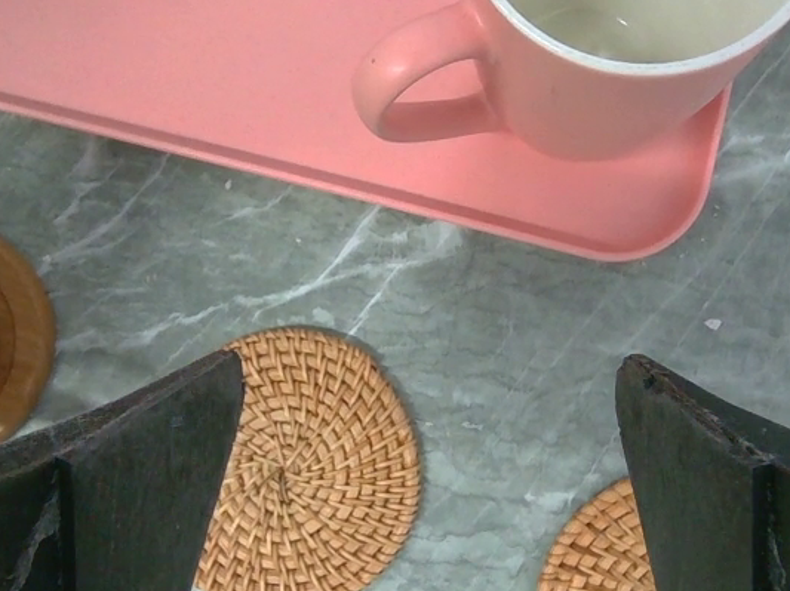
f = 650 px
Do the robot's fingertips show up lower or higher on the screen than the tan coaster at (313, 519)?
higher
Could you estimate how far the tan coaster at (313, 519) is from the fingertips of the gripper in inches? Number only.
4.2
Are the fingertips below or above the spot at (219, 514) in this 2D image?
above
